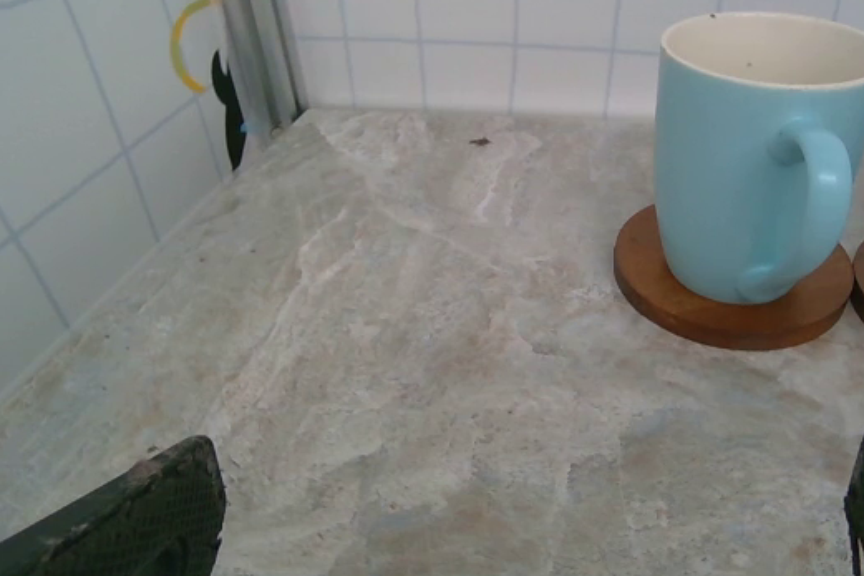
With pixel columns counted from the left edge, is the round wooden coaster at (801, 316)'s column minus the centre column negative or positive?
Answer: Positive
Which vertical line of a 3x3 composition grid lies closer to the light blue cup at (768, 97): right or left?
Answer: Right
If the photo were flipped vertically, which side would the light blue cup be on, left or right?
Answer: Right
